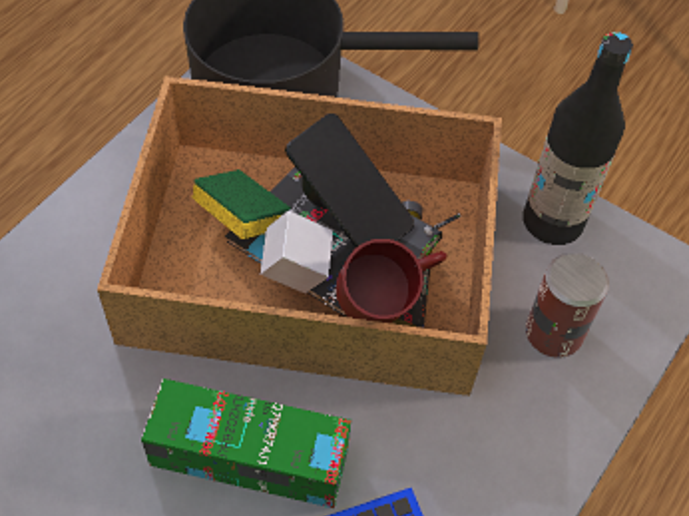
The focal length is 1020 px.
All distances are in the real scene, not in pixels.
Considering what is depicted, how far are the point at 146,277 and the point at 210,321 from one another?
0.521 ft

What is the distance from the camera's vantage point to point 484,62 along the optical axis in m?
2.35

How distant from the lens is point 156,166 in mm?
1183

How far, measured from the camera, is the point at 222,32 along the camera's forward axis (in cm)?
137.1

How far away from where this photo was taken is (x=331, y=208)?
1101mm

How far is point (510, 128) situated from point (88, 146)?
921 millimetres

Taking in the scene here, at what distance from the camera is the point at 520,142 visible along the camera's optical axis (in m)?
2.22

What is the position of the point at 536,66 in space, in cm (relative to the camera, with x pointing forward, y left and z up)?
(234.8, -44.3, 44.1)

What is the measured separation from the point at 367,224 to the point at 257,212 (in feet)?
0.41

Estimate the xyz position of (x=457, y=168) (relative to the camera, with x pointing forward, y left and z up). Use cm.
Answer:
(125.7, -13.9, 11.1)

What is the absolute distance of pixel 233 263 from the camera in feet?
3.93

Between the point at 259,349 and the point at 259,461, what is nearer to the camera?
the point at 259,461

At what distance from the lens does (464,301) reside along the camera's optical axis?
1.18 metres

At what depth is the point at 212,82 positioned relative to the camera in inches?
47.11

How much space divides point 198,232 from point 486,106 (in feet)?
3.95

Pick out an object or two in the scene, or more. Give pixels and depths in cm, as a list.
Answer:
- phone (349, 182): 111.4 cm
- bottle (578, 150): 108.6 cm
- can (566, 303): 105.2 cm
- box (297, 252): 107.5 cm
